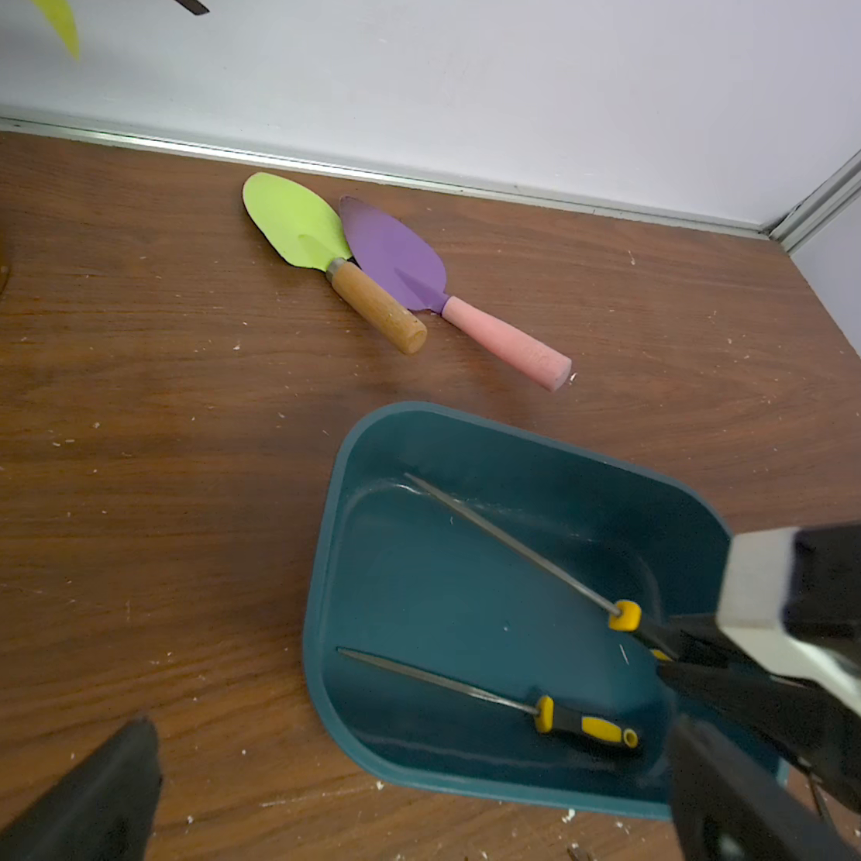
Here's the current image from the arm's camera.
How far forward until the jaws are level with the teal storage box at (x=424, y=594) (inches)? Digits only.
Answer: 6.5
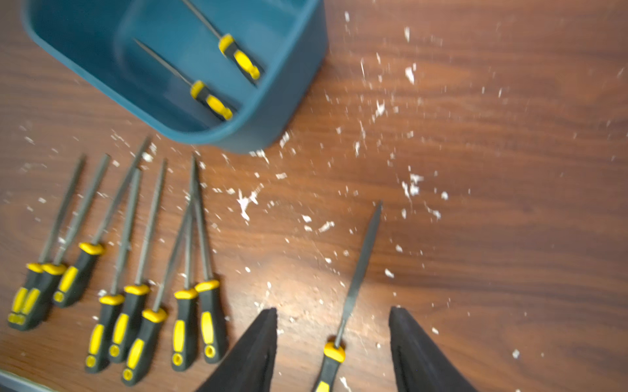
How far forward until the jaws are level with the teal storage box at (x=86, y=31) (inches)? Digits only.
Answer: 8.0
